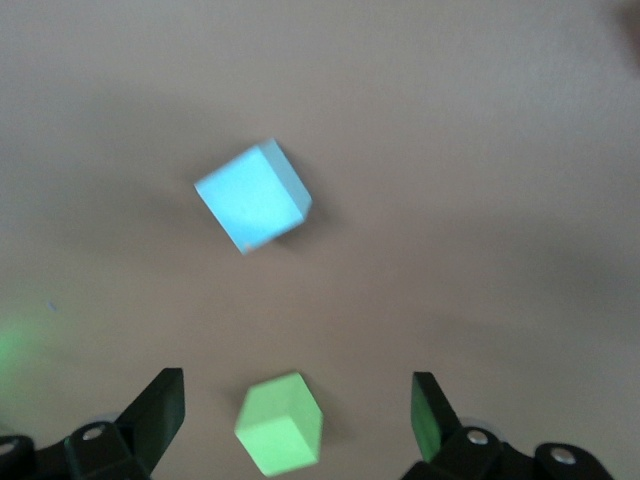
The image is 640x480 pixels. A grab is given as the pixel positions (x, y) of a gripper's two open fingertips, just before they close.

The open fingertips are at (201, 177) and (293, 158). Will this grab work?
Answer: Yes

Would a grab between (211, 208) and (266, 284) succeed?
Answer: No

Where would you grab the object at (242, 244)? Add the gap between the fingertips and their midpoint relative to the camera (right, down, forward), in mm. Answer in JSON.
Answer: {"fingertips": [[235, 148], [282, 234]], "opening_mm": 78, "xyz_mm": [-51, -41, 314]}

